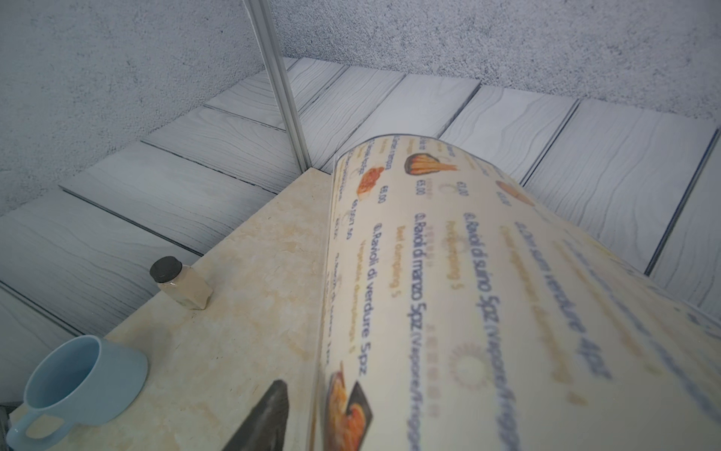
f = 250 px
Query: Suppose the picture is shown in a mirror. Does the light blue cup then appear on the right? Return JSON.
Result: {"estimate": "yes"}
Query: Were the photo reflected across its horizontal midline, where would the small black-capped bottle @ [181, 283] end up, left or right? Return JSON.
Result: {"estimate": "left"}
